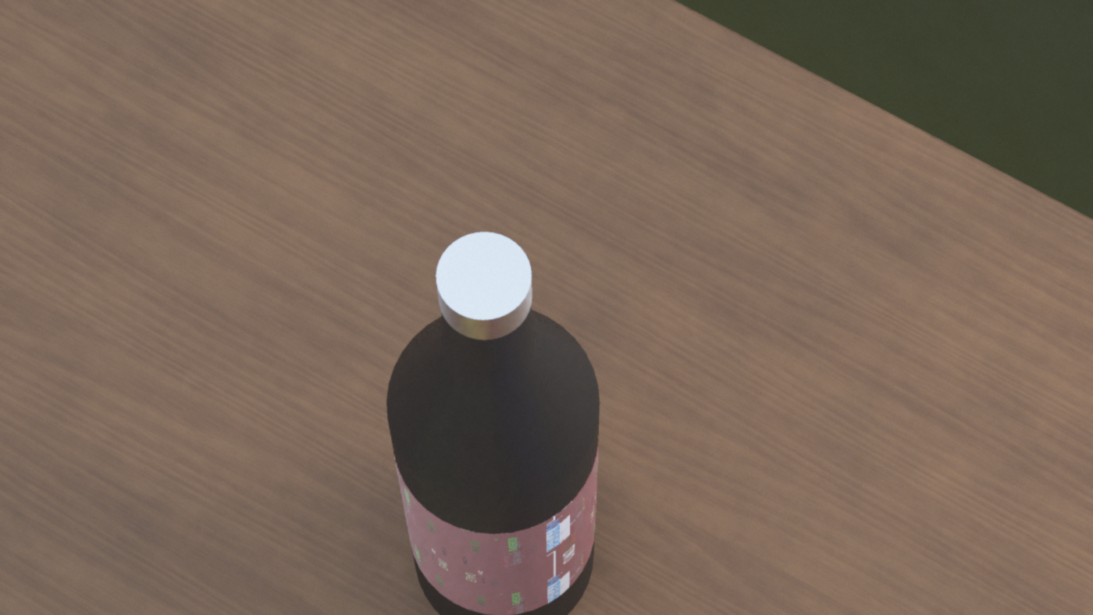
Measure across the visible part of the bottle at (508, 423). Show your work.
Actual size ~ 7.4 cm
Opposite edges: (388, 423), (598, 423)
Apparent size = 598 - 388 = 210 px
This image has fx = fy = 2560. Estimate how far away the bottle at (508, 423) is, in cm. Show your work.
Distance = focal length * actual size / apparent size = 2560 * 7.4 / 210 = 90.2 cm
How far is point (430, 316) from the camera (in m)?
1.13
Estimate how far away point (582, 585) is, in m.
1.06
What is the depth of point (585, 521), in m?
0.98
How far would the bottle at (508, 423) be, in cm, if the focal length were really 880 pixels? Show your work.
Distance = focal length * actual size / apparent size = 880 * 7.4 / 210 = 31.0 cm
